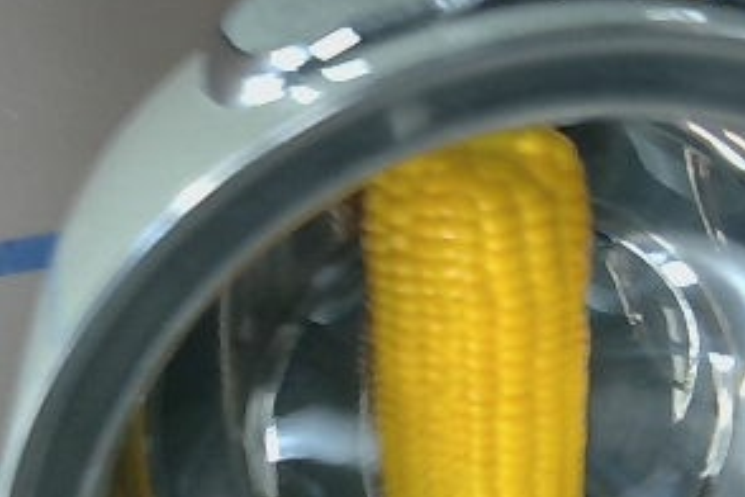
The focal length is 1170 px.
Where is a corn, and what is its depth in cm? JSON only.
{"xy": [477, 232], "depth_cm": 23.9}
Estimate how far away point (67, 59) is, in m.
0.317
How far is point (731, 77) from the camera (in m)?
0.199
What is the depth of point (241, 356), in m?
0.292
